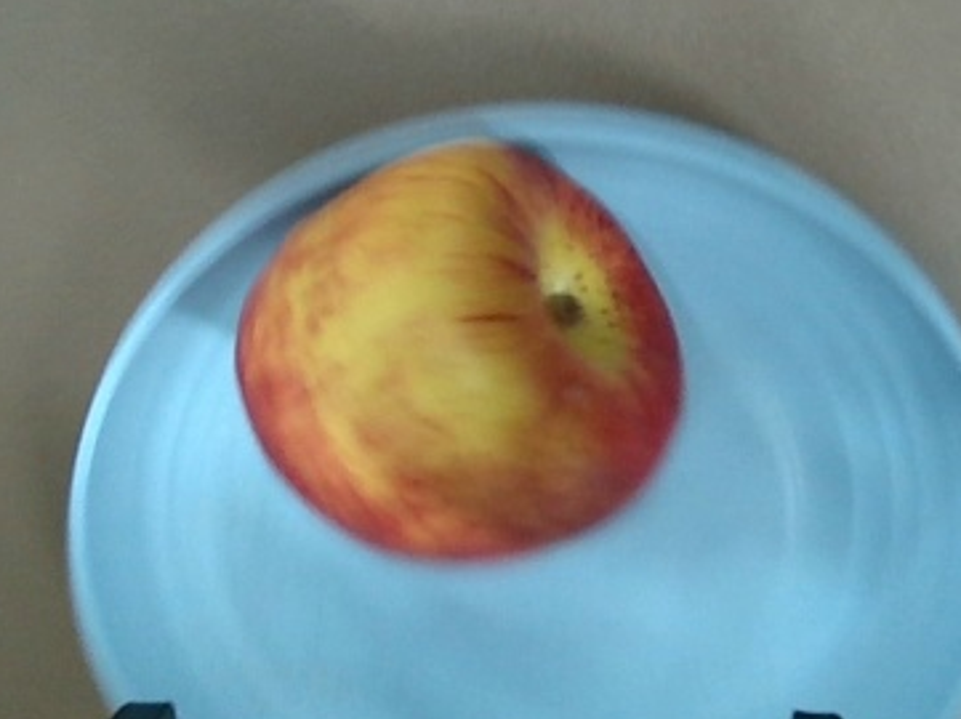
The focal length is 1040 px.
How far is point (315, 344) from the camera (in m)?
0.15
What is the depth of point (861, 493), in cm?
23.9
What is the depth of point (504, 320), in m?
0.15
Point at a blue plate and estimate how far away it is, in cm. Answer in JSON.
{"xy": [807, 613], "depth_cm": 25.0}
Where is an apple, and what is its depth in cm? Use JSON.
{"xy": [461, 347], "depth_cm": 14.8}
